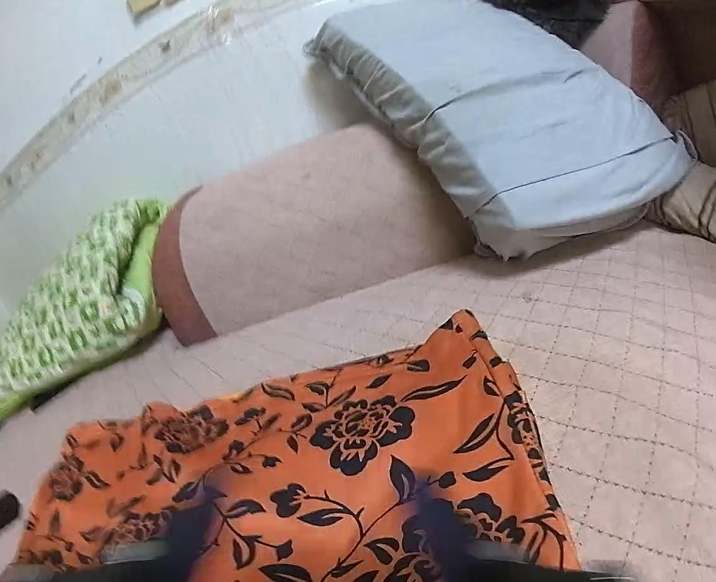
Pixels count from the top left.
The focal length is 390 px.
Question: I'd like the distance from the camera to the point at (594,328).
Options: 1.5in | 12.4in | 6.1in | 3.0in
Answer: 12.4in

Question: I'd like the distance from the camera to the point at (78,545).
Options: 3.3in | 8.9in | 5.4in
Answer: 8.9in

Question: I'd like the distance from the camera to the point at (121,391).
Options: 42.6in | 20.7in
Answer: 20.7in

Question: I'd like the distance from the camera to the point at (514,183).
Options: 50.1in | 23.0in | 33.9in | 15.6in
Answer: 15.6in

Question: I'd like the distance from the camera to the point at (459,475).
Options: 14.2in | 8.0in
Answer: 8.0in

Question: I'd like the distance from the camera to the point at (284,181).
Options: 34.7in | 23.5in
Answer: 23.5in

